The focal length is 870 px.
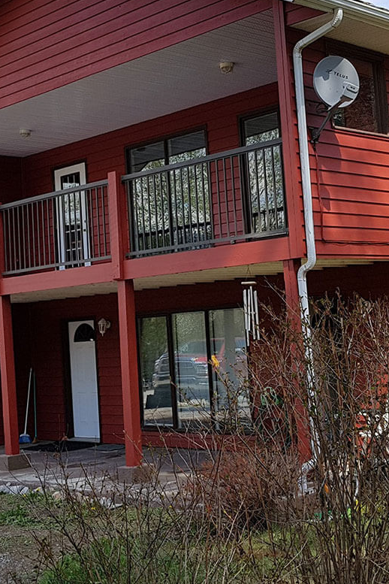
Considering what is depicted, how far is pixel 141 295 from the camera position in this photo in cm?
1447

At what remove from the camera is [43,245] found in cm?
1439

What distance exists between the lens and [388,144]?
1084 cm

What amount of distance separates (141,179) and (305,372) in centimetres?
792

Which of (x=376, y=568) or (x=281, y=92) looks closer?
(x=376, y=568)

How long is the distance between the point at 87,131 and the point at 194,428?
5759mm

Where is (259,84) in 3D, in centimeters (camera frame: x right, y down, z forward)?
(91, -291, 1215)

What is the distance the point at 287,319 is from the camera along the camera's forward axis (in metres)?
5.54

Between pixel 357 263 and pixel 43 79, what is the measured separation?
506cm

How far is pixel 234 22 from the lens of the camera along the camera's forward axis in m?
9.68

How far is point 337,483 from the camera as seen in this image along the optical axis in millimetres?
4737

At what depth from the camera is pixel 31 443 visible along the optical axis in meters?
15.8

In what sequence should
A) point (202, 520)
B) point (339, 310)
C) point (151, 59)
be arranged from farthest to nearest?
1. point (151, 59)
2. point (339, 310)
3. point (202, 520)

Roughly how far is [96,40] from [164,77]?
1013 mm

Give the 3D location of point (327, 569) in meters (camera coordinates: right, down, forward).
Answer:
(0.71, 1.49, 4.71)

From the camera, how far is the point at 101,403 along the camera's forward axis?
15.2 meters

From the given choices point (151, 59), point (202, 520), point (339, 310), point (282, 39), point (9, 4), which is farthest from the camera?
point (9, 4)

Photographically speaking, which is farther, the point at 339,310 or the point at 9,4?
the point at 9,4

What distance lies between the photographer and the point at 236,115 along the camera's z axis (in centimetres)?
1259

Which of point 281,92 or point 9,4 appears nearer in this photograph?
point 281,92

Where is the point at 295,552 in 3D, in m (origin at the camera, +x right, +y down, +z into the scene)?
(0.54, 1.39, 4.67)

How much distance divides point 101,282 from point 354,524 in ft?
24.9

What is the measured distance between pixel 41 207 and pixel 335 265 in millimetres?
6356
